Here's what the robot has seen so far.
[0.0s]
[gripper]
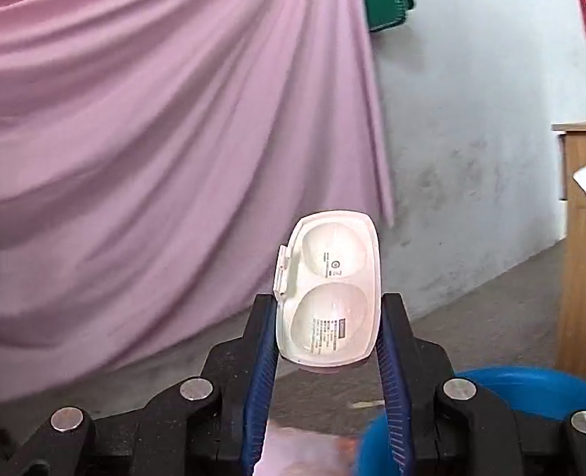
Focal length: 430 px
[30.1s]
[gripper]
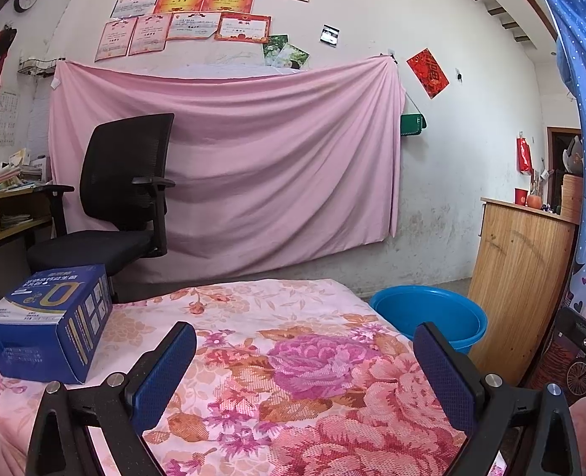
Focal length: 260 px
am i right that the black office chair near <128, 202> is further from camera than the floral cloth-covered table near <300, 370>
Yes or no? yes
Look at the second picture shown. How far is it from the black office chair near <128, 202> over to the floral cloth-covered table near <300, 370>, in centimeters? 98.8
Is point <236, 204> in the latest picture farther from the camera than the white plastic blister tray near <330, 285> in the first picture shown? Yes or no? yes
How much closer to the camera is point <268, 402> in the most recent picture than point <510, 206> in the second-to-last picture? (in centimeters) 151.0
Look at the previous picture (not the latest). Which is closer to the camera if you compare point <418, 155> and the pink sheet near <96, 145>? pink sheet near <96, 145>
